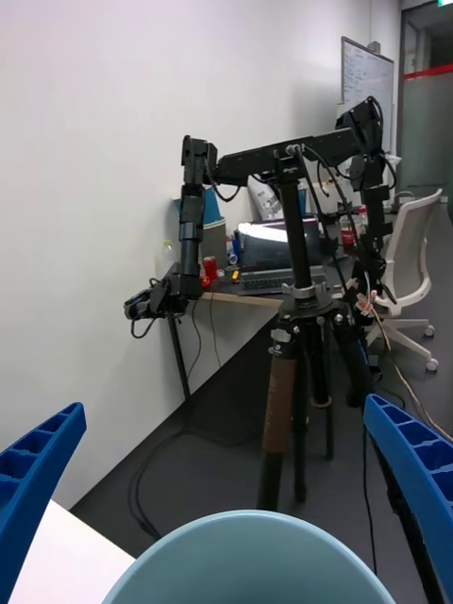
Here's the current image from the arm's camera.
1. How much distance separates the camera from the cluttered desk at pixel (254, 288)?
about 1.52m
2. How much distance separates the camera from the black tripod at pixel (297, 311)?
about 0.67m
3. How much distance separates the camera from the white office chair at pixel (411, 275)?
about 2.04m
